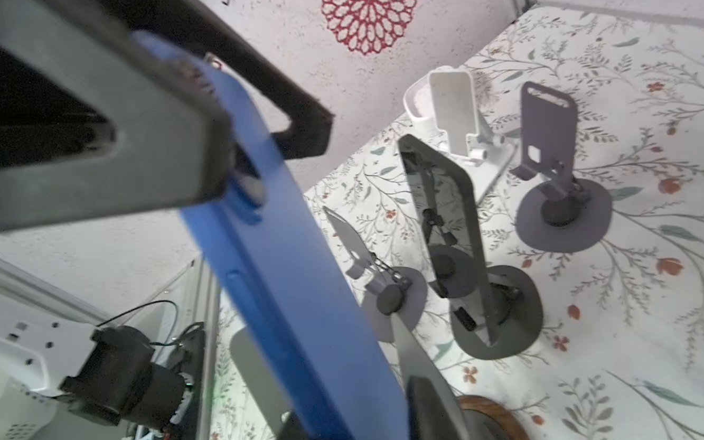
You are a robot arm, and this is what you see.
Which sits closer to the camera, the spot at (216,378) or the spot at (697,185), in this frame?
Answer: the spot at (697,185)
How far into the scene is the spot at (585,61), counting from the camera, in millimeters?
Answer: 434 mm
How far is the spot at (159,422) from the spot at (697,185), in millimeters?
Answer: 612 mm
I want to know how far the spot at (129,318) is from the camera. [millimeters]
Answer: 788 mm
Report the depth value at the spot at (388,278). [millimeters]
Answer: 416 mm
